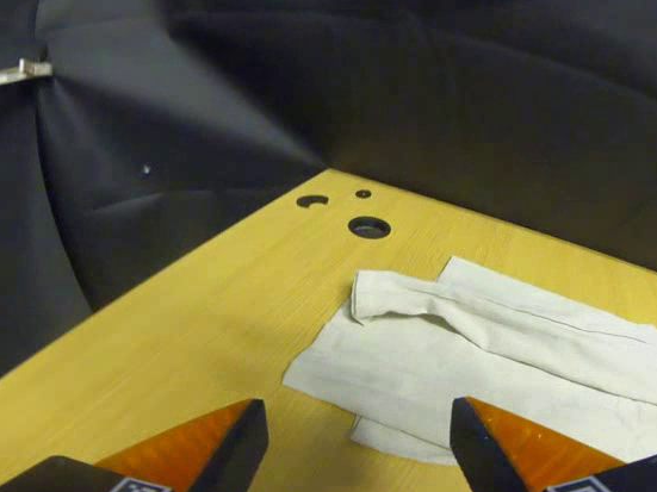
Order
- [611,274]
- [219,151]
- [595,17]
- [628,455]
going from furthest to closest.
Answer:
1. [219,151]
2. [611,274]
3. [595,17]
4. [628,455]

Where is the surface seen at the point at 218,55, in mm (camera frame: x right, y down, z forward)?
(-174, -327, 499)

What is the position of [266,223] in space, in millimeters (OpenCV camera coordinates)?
(-79, -32, 479)

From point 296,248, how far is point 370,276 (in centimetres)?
12.5

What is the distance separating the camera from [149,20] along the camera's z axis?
17.99 inches

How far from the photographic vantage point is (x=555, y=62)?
0.306 meters

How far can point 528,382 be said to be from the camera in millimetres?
271

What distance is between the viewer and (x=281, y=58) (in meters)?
0.466

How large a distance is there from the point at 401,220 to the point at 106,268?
54.7cm

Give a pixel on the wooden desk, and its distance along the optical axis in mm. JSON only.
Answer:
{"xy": [169, 323], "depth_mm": 319}

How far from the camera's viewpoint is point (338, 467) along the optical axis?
0.707 feet

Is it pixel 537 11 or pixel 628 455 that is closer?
pixel 628 455

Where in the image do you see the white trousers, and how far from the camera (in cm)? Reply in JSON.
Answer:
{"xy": [539, 372], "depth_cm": 28.1}

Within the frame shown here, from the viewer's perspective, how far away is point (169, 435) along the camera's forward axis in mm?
113

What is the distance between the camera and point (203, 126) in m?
0.569

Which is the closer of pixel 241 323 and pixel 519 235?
pixel 241 323

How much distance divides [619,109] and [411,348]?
362 millimetres

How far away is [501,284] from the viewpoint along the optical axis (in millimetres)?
385

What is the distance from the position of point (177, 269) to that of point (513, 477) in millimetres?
372
